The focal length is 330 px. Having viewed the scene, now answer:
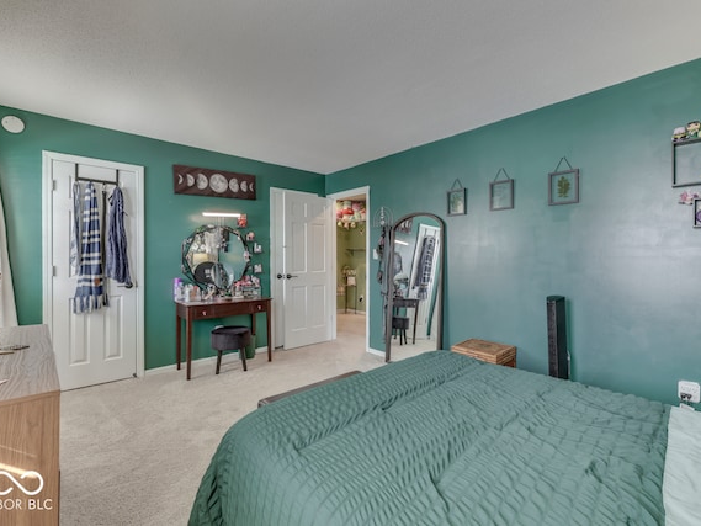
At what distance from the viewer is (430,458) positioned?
3.42ft

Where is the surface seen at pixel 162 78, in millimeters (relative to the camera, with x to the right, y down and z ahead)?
(-1295, -1273, 2315)

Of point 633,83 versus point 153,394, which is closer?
point 633,83

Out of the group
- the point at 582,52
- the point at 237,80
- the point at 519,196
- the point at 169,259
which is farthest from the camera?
the point at 169,259

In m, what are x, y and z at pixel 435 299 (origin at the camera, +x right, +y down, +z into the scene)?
(0.90, 0.39, 3.48)

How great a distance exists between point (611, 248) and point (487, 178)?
118cm

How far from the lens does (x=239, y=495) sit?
1.06 m

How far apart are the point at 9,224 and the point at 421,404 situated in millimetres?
3641

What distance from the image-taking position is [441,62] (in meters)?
2.12

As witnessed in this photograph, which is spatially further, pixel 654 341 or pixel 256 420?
pixel 654 341

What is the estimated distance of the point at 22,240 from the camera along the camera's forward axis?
2935mm

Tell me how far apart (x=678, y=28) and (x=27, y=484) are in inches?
139

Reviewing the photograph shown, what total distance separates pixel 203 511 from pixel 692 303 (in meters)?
2.91

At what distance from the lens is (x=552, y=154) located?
2.69 meters

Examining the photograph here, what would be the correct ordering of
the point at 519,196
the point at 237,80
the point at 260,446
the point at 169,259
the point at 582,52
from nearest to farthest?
the point at 260,446, the point at 582,52, the point at 237,80, the point at 519,196, the point at 169,259

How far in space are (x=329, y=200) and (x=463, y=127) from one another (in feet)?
7.56

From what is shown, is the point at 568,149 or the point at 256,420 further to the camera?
the point at 568,149

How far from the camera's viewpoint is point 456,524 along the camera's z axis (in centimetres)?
78

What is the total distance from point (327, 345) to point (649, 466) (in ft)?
13.1

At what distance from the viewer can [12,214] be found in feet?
9.49

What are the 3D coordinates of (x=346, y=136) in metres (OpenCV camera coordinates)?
(-0.03, -1.30, 3.41)

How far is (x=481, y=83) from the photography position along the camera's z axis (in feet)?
7.76

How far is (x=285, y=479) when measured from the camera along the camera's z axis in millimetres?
950
